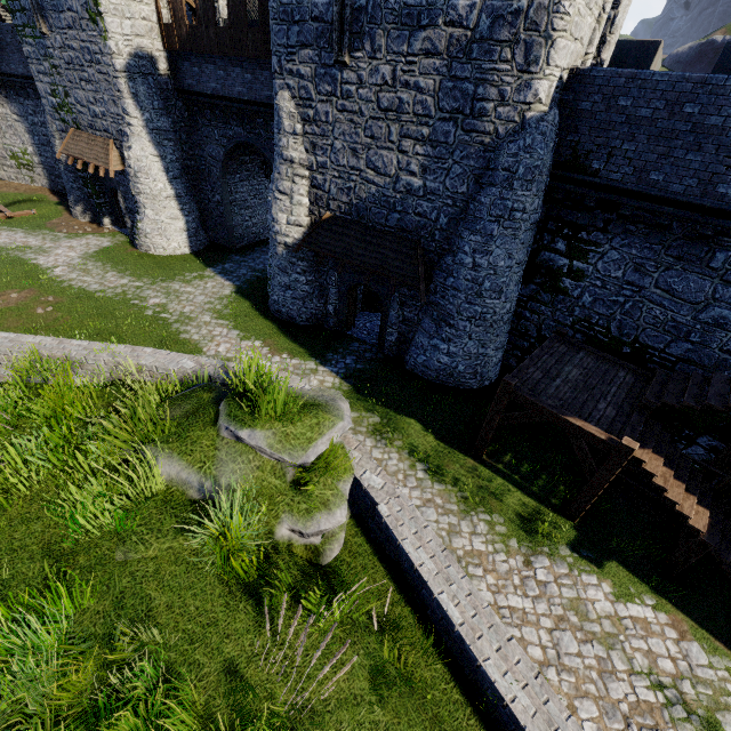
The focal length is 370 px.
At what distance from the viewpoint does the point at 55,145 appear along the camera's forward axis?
78.8ft

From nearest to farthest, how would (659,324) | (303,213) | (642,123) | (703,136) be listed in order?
(703,136), (642,123), (659,324), (303,213)

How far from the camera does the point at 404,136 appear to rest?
1189cm

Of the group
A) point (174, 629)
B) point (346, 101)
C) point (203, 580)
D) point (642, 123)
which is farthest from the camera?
point (346, 101)

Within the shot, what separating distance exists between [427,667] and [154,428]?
4595mm

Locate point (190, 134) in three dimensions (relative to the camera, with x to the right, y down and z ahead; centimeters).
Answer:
(-1035, -1365, 2158)

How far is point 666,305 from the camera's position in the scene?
11180 millimetres

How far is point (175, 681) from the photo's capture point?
133 inches

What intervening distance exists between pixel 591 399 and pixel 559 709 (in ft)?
25.7

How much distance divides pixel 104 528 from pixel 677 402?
39.6ft

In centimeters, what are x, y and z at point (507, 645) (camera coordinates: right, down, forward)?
(158, 311, 406)

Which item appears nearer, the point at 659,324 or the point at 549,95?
the point at 549,95

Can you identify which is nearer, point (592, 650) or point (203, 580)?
point (203, 580)

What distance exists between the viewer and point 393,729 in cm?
347

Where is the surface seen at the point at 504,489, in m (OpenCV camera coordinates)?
(4.14, 3.70, 10.91)

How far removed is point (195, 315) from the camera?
17703 millimetres

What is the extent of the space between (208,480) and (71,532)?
1.56m

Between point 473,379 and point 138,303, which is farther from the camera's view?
point 138,303

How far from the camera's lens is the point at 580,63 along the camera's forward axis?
11.0 m

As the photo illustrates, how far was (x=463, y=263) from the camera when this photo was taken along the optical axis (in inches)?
482

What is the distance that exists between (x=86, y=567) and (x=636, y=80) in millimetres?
14907

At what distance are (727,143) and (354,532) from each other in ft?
40.0

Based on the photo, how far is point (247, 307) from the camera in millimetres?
18719
